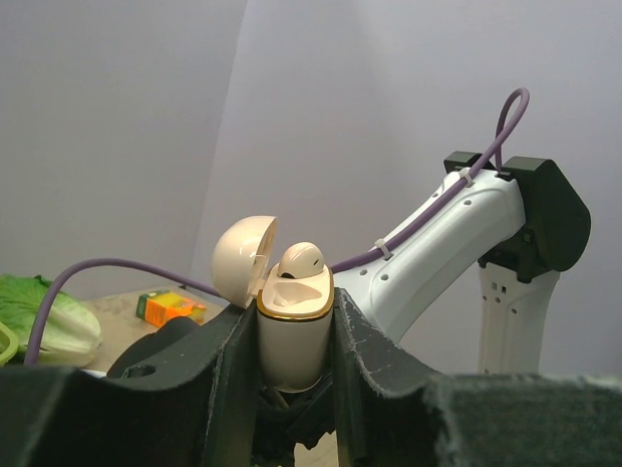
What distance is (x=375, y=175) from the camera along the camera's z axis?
2.716ft

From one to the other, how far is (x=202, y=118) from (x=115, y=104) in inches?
9.08

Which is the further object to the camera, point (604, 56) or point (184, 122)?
point (184, 122)

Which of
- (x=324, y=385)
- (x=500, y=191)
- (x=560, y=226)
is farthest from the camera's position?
(x=560, y=226)

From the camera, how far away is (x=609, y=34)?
63.7 centimetres

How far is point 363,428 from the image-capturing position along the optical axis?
4.9 centimetres

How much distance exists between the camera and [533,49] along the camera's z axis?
2.257 ft

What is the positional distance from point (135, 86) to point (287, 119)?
32.6cm

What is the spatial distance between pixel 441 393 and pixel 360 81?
34.52 inches

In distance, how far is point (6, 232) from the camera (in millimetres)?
646

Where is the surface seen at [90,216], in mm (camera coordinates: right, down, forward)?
(-429, -33, 765)

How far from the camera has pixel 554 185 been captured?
31.3 cm

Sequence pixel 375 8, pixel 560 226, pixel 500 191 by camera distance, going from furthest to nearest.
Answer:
pixel 375 8, pixel 560 226, pixel 500 191

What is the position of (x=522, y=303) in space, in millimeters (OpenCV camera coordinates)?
(202, 67, 368)

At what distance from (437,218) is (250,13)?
873mm

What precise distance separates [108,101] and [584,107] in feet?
2.793

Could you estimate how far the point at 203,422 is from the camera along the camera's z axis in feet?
0.201

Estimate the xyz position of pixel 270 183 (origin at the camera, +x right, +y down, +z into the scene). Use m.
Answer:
(-0.098, -0.121, 0.946)

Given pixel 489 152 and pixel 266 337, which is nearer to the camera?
pixel 266 337

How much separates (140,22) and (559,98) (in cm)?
77.8

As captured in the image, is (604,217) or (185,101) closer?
(604,217)

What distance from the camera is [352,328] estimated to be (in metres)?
0.101

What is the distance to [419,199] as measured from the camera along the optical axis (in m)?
0.788
